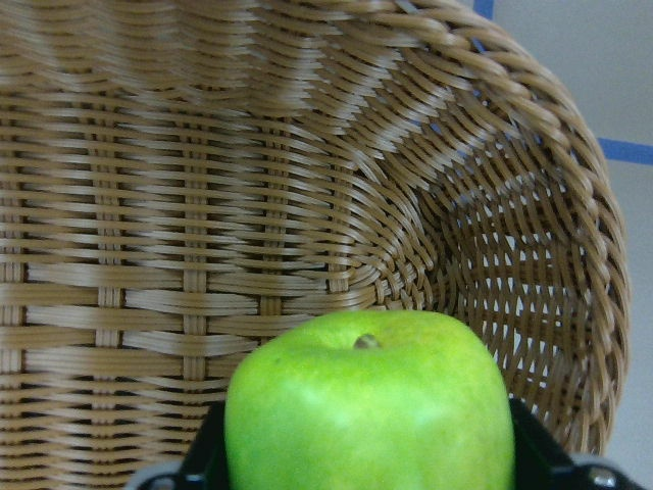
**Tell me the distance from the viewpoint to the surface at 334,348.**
13.8 cm

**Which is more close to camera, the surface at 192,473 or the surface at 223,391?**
the surface at 192,473

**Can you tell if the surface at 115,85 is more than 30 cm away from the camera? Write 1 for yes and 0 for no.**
0

